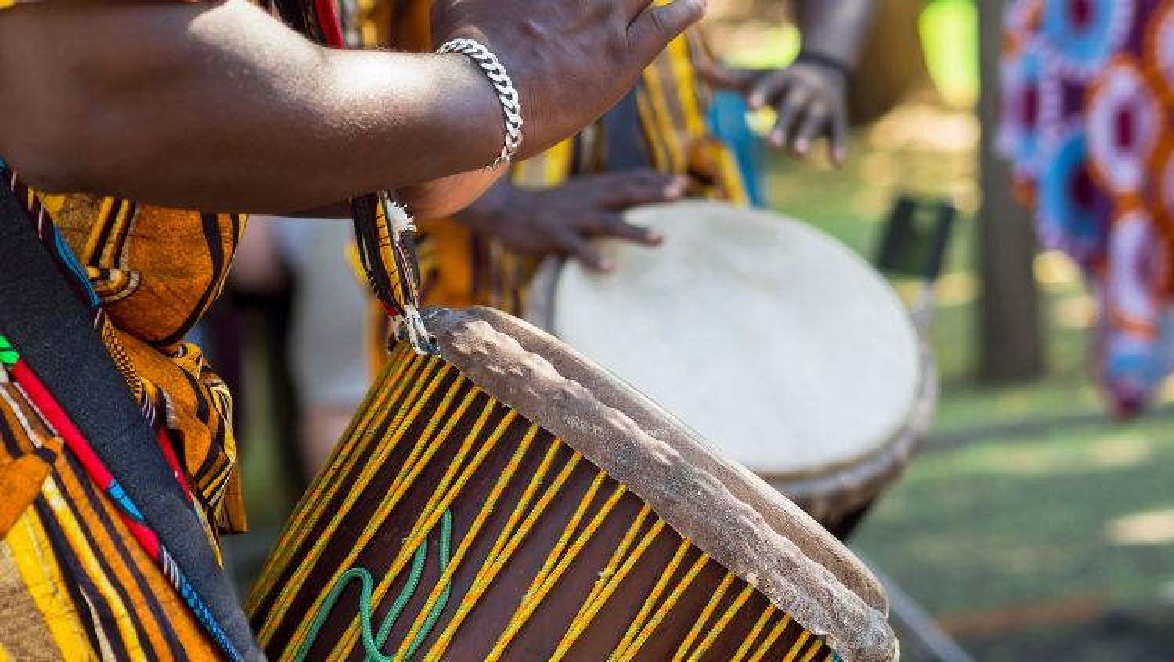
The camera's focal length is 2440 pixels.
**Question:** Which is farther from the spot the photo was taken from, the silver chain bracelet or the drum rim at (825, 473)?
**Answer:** the drum rim

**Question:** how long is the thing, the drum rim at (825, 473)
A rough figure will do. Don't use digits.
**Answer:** thirty-two centimetres

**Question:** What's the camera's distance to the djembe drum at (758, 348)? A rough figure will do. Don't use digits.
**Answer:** one hundred ninety-one centimetres

